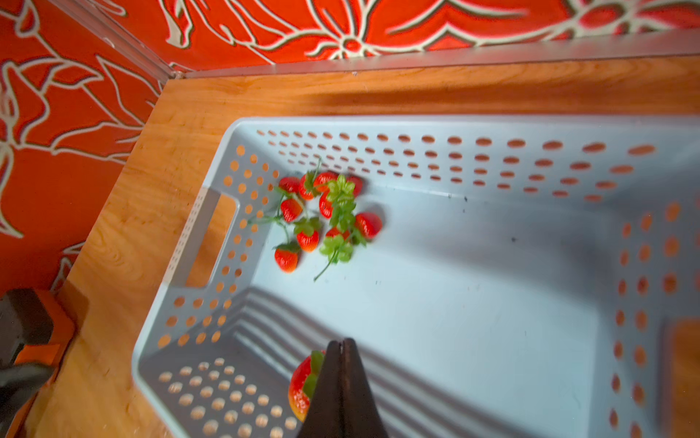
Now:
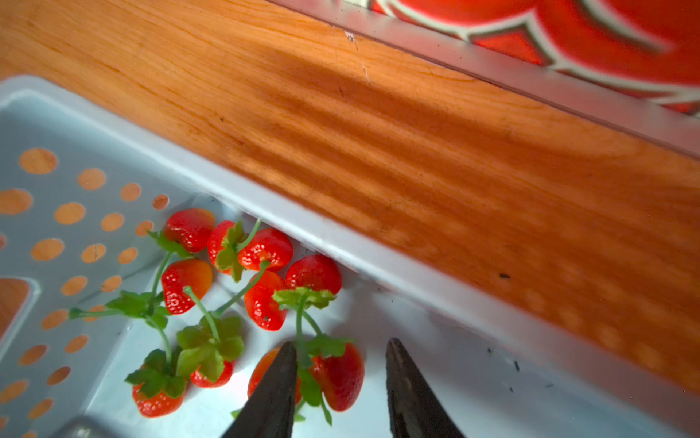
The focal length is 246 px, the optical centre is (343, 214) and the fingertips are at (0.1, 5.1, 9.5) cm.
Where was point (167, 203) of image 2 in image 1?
[278, 175]
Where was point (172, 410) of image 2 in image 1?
[293, 267]
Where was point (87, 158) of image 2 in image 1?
[252, 149]
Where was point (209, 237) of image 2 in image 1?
[298, 186]
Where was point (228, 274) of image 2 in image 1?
[309, 199]
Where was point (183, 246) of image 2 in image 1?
[288, 191]
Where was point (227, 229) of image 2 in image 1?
[305, 177]
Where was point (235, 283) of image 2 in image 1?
[313, 202]
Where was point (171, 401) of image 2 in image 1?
[292, 256]
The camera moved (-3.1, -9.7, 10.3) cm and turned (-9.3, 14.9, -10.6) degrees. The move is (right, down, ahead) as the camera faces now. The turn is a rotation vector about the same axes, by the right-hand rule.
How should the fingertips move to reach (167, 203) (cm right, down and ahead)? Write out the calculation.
In image 1: (278, 175)
Lens distortion: small
Without the rotation = (278, 175) rotated by (9.3, -14.9, 10.6) degrees = (212, 106)
Disparity in y = 106 - 203 = -97 px
Pixels from centre = 106 - 214 = -108 px
Depth = (focal length · move down - pixels from centre · move ahead) / disparity = (246 · (-9.7) - (-108) · 10.3) / (-97) = (-2386.2 - (-1112.4)) / (-97) = -1273.8 / (-97) = 13.1 cm
Right of the camera = (x - centre x) · depth / focal length = (167 - 343) · 13.1 / 246 = -9.4 cm
Down from the camera = (y - centre y) · depth / focal length = (203 - 214) · 13.1 / 246 = -0.6 cm
From the fingertips = (right, down, depth) - fingertips = (-9.4, -0.6, 13.1) - (0.1, 5.1, 9.5) = (-9.5, -5.7, 3.6) cm
Between the fingers? no
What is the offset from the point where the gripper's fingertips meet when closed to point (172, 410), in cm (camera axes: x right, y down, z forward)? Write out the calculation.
In image 1: (293, 267)
Lens distortion: small
Without the rotation = (293, 267) rotated by (9.3, -14.9, 10.6) degrees = (217, 212)
Disparity in y = 212 - 410 = -198 px
Pixels from centre = 212 - 214 = -2 px
Depth = (focal length · move down - pixels from centre · move ahead) / disparity = (246 · (-9.7) - (-2) · 10.3) / (-198) = (-2386.2 - (-20.6)) / (-198) = -2365.6 / (-198) = 11.9 cm
Right of the camera ≈ -8.3 cm
Down from the camera ≈ 8.9 cm
From the fingertips = (right, down, depth) - fingertips = (-8.3, 8.9, 11.9) - (0.1, 5.1, 9.5) = (-8.4, 3.8, 2.4) cm
Between the fingers? no
